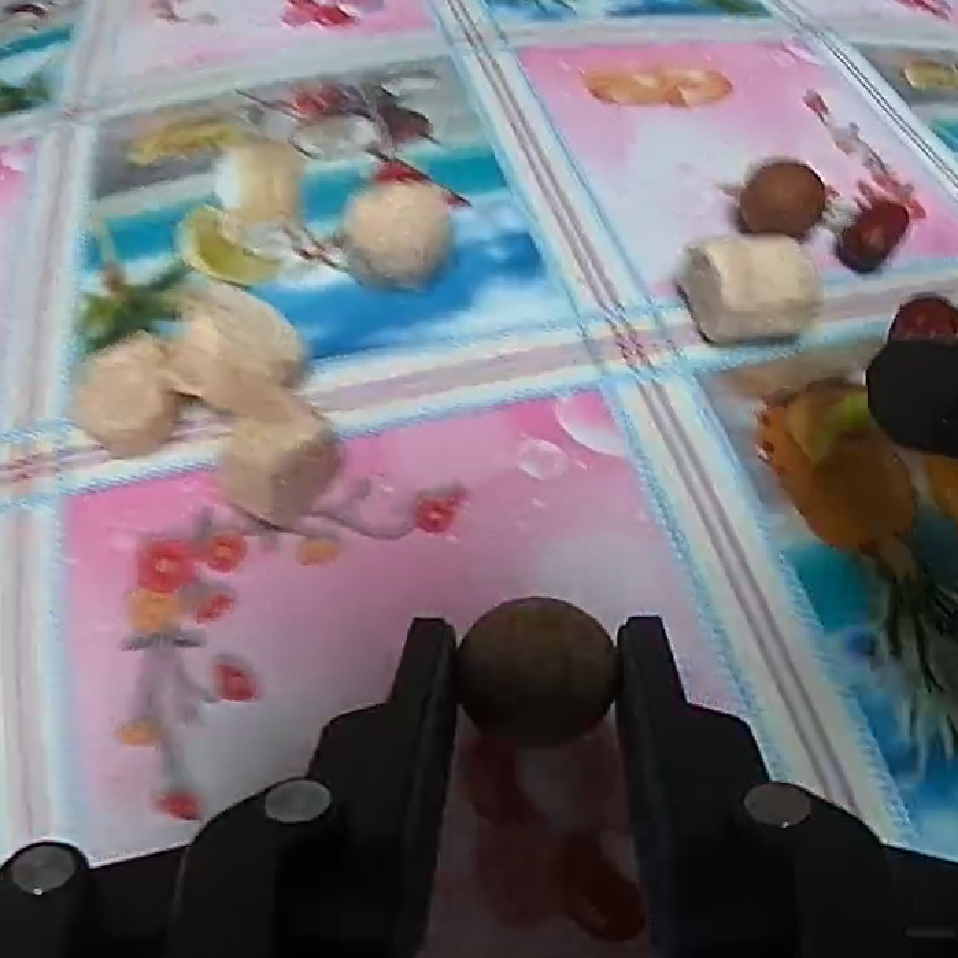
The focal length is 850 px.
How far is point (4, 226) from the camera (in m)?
0.212
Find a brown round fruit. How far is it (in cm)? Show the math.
Pixel: (535, 666)
Edges: (537, 596), (537, 746)
Size in pixels = 746 - 596 = 150 px
Actual size ≈ 2.1 cm
Depth = focal length * actual size / size in pixels = 850 * 2.1 / 150 = 11.9 cm
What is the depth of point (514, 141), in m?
0.243
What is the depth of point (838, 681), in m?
0.150
